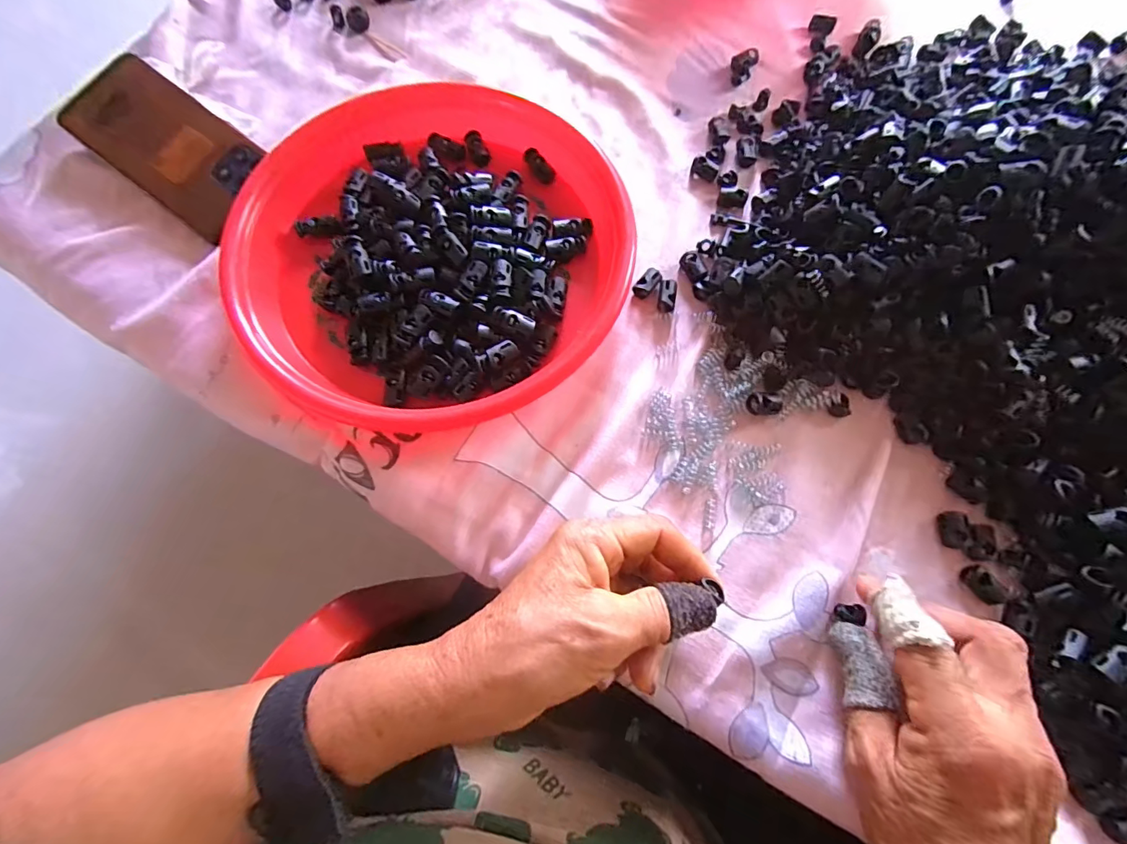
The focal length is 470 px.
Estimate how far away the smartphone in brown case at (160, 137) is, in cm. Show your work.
Edges: (88, 82), (235, 198)
Actual span ≈ 13.1 cm
Span in the image = √((235 - 88)² + (198 - 82)²) = 187 px
Depth = focal length × actual span / span in the image = 470 × 13.1 / 187 = 32.9 cm
